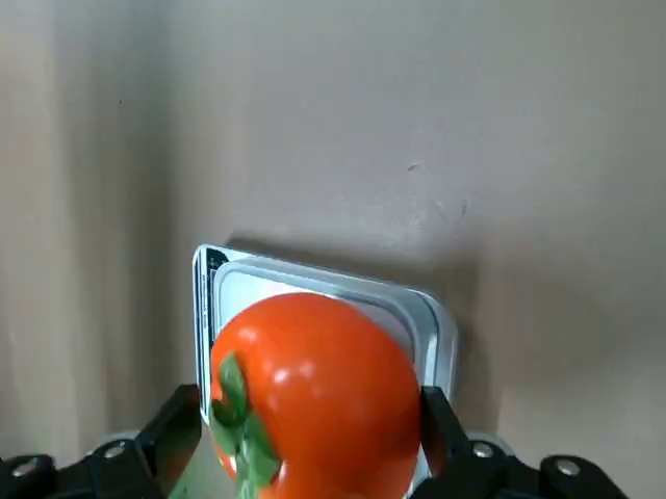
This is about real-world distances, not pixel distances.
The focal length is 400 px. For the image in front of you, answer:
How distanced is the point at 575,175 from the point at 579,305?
51 mm

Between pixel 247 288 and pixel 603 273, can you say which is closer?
pixel 603 273

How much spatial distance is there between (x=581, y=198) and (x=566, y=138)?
0.077 feet

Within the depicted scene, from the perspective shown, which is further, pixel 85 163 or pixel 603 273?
pixel 85 163

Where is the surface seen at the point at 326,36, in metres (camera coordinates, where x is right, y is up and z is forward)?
(-0.004, 0.117, 0.219)

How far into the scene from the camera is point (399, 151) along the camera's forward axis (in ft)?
0.657

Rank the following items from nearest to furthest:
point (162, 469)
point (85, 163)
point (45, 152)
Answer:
point (162, 469) < point (85, 163) < point (45, 152)

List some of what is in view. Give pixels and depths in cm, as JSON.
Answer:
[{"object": "tomato", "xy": [313, 390], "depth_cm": 12.0}]

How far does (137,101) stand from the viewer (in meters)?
0.355

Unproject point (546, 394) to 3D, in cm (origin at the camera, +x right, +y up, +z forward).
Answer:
(9.1, -6.1, 17.1)

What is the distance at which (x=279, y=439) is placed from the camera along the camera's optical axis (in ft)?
0.393

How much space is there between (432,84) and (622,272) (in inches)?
4.39

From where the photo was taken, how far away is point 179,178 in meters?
0.329

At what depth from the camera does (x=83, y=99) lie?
1.400 ft

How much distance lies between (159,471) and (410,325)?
0.102 metres

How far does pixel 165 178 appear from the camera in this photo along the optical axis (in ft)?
1.120

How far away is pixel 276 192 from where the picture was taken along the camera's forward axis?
25.9 centimetres

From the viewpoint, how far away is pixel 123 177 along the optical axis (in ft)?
1.283
